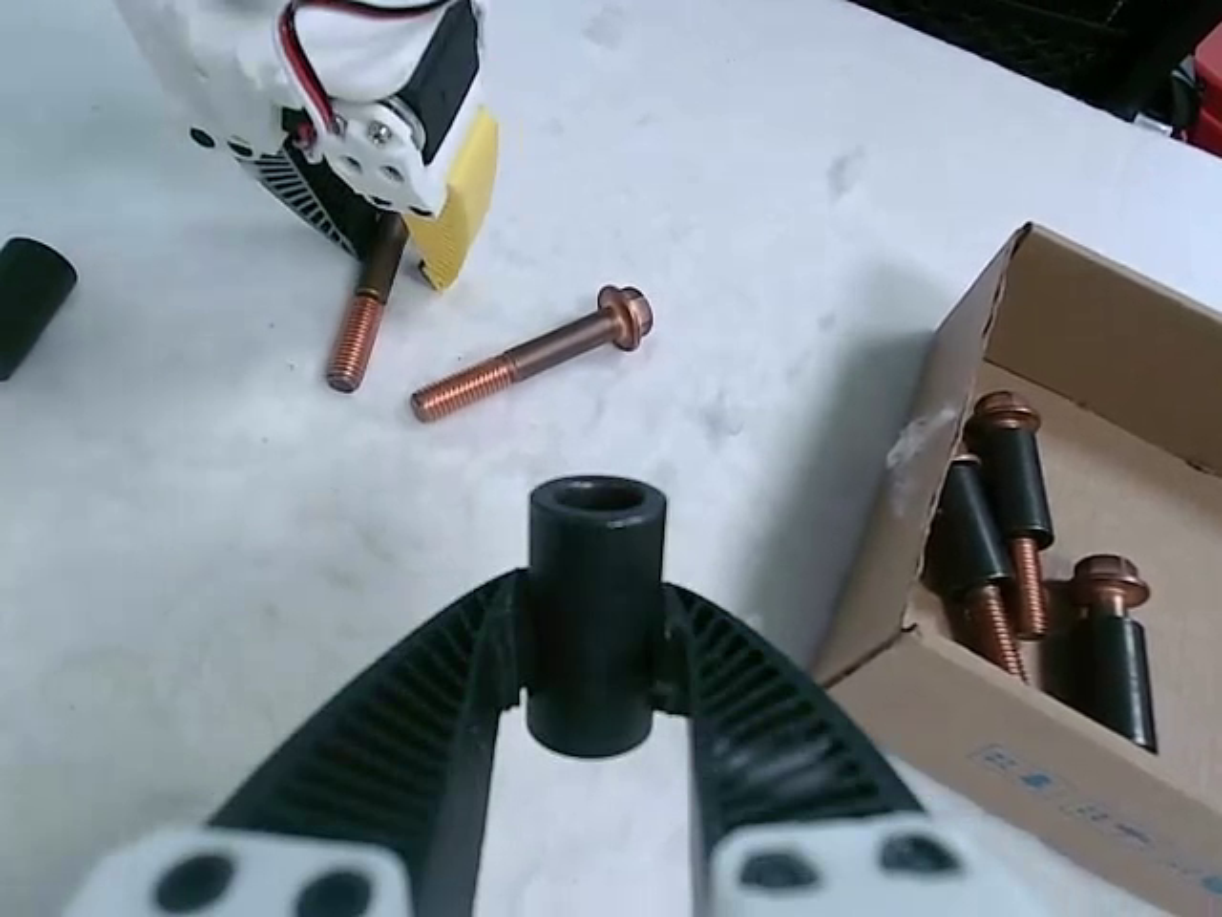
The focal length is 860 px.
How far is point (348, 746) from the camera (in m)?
0.093
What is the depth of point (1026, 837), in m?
0.210
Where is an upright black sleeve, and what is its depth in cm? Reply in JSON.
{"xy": [596, 554], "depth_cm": 12.4}
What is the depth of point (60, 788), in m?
0.174
